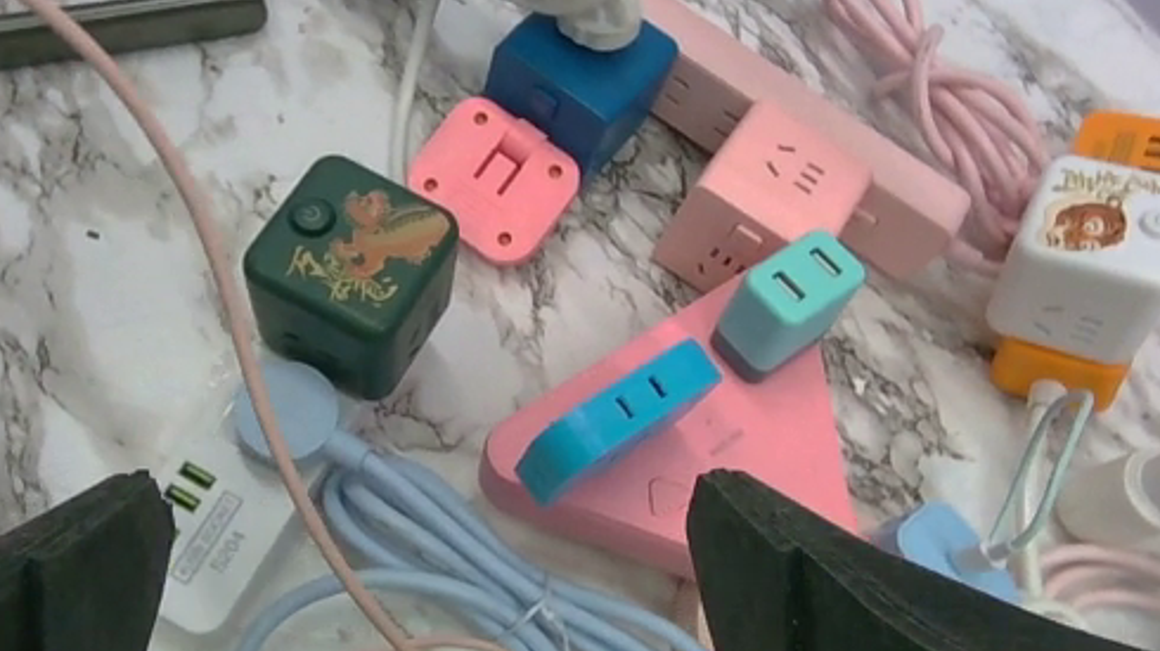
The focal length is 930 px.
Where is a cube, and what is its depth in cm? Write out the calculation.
Pixel: (351, 263)
Endpoints: (301, 360), (398, 187)
Apparent span = sqrt((398 - 301)^2 + (360 - 187)^2) = 198 px
Real span: about 6.9 cm
Distance = focal length * real span / apparent span = 930 * 6.9 / 198 = 32.4 cm
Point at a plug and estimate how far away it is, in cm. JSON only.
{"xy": [794, 294], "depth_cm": 31.5}
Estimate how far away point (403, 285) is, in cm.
29.9
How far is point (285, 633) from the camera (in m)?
0.342
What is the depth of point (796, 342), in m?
0.325
